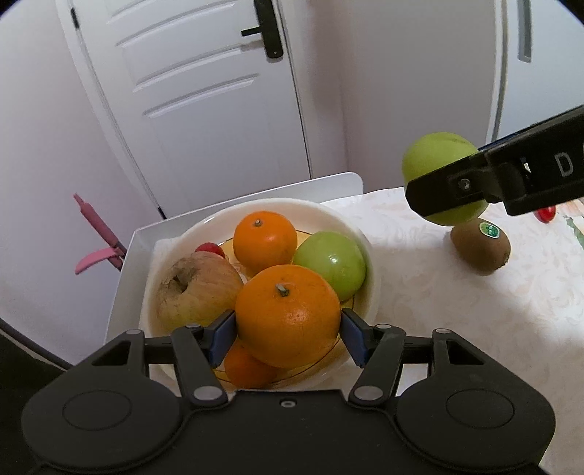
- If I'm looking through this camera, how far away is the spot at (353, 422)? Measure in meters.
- 0.051 meters.
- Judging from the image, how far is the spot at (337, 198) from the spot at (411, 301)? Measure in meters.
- 0.147 meters.
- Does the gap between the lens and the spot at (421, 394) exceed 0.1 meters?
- No.
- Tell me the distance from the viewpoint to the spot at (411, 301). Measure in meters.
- 0.211 meters.
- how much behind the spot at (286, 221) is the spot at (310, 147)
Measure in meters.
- 0.922 meters.
